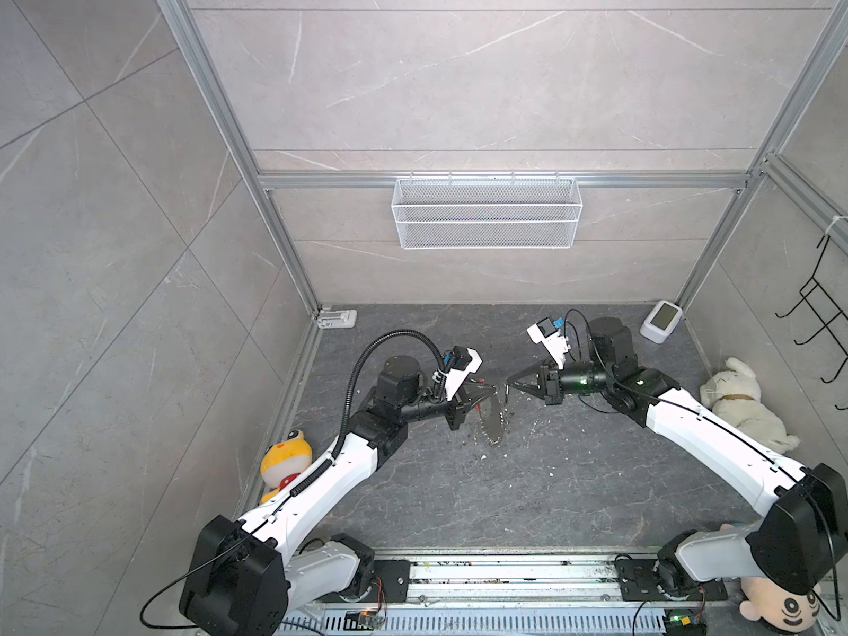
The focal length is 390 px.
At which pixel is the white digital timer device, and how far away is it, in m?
(657, 326), 1.125 m
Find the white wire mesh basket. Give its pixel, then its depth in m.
(444, 217), 0.904 m
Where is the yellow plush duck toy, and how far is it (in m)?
(283, 460), 0.831 m
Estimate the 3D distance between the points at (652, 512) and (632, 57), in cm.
93.9
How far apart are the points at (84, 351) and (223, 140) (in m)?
0.540
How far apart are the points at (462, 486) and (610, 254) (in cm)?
76.3
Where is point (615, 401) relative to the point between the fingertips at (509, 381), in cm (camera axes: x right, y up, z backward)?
15.6, -1.6, 12.5
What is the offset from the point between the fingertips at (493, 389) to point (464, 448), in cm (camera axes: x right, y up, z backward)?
-6.3, -16.7, -19.1
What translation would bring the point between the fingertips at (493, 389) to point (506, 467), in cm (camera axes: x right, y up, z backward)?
3.7, -20.3, -16.1
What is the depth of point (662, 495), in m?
0.858
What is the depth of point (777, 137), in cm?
85.7
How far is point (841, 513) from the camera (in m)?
0.430
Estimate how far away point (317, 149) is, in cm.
90.0
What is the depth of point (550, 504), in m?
0.846
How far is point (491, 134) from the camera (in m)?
0.868
